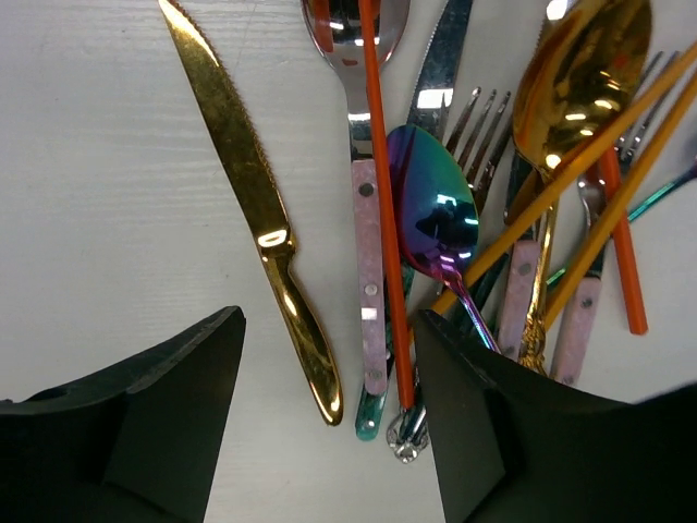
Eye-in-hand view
Input: Suppose a hand presses on the camera-view right side of the gold spoon seen at x=577, y=86 and shoves it sideways; will the gold spoon seen at x=577, y=86 go toward the gripper or away from the gripper?
Output: Toward the gripper.
Input: Would panning the wrist camera slightly right bring the gold spoon seen at x=577, y=86 nearer the image centre?
Output: Yes.
